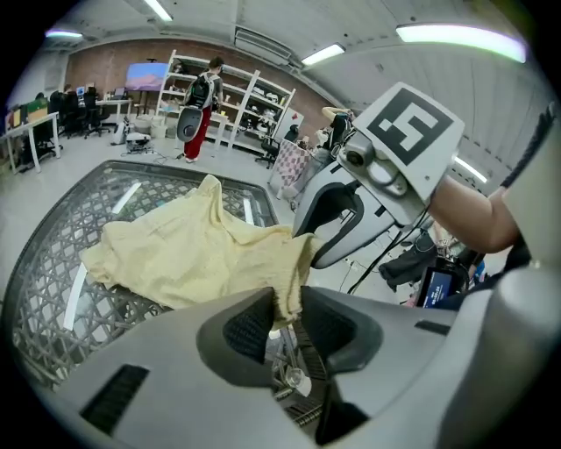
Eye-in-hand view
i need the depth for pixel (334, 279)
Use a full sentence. Pixel (334, 279) lies at roughly 123 cm from the camera.
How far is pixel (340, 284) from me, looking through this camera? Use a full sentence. In camera coordinates, pixel (340, 284) has a depth of 121 cm.
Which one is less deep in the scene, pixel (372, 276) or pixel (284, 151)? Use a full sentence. Of the two, pixel (372, 276) and pixel (284, 151), the one nearest the camera is pixel (372, 276).
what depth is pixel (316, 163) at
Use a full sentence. Along the camera's viewing axis, pixel (316, 163) is 156 cm out.
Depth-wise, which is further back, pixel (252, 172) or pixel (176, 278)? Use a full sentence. As for pixel (252, 172) and pixel (176, 278), the farther away is pixel (252, 172).
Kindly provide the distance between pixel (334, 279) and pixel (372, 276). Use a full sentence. The real-world distance between pixel (334, 279) and pixel (372, 276) is approximately 76 cm.
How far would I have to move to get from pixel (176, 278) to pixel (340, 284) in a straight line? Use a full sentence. The 3D distance between pixel (176, 278) and pixel (340, 284) comes to 139 cm.
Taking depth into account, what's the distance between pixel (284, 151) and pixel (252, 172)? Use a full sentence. The distance from pixel (284, 151) to pixel (252, 172) is 82 cm.
